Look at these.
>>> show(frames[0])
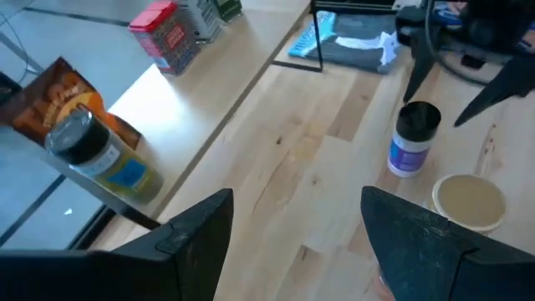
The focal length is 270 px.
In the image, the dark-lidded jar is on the left.
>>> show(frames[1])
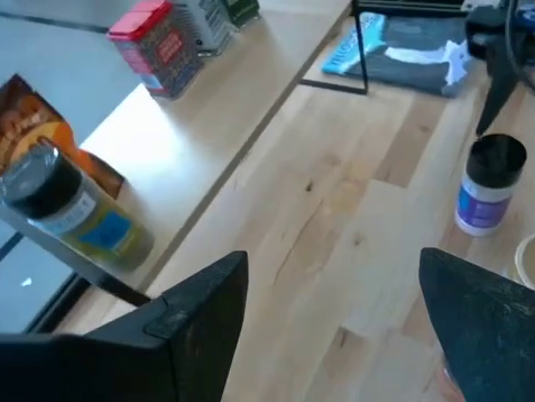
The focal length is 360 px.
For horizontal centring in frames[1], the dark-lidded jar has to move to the right.
